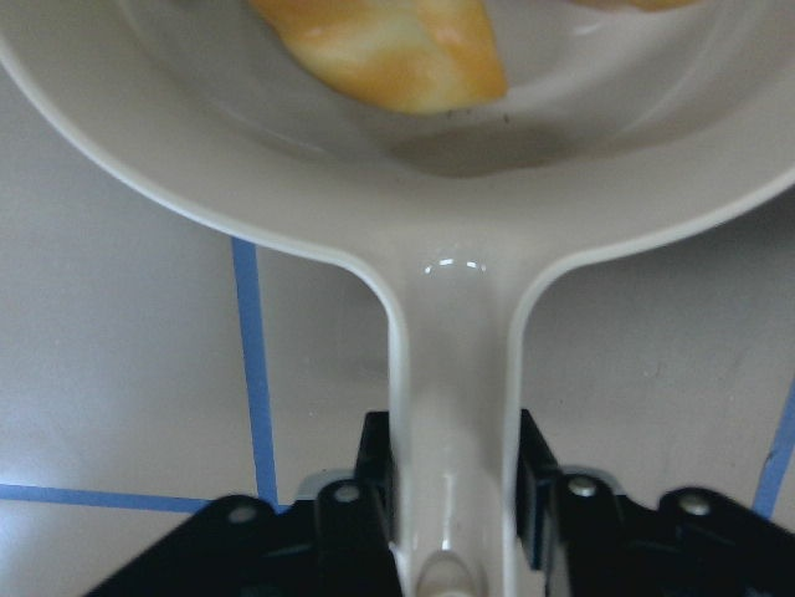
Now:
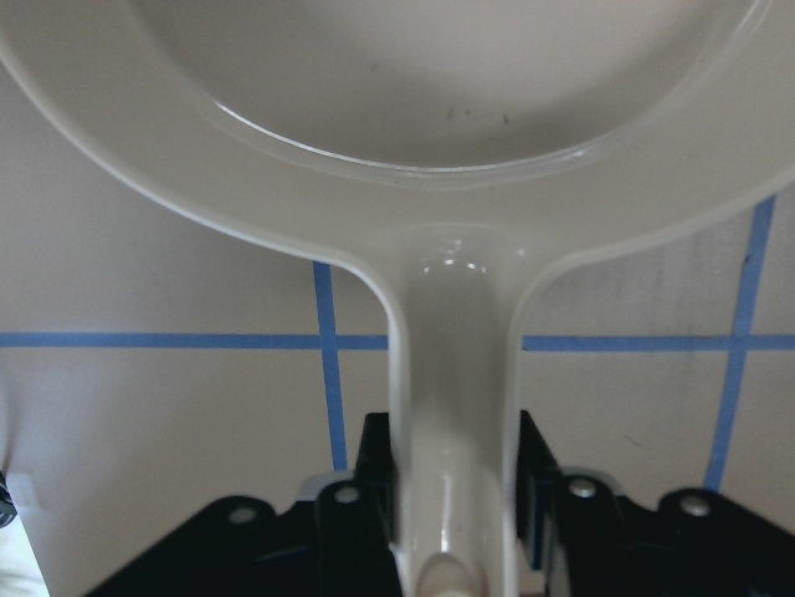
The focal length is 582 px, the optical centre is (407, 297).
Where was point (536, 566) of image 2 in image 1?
on the gripper
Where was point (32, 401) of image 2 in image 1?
out of view
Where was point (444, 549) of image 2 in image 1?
moved
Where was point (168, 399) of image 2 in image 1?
[80, 560]
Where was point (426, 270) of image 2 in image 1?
moved
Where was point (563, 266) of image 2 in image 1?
moved
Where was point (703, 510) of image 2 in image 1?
on the gripper
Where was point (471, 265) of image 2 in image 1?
moved
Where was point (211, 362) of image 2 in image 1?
[131, 526]
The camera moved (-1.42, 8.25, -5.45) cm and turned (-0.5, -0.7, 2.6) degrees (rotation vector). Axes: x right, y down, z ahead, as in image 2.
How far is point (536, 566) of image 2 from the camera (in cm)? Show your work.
Same point in image 1: it moves with the camera, so can't triangulate
Depth: about 12.3 cm
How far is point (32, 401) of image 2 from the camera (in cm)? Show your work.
Same point in image 1: out of view, so can't triangulate
Depth: about 37.8 cm
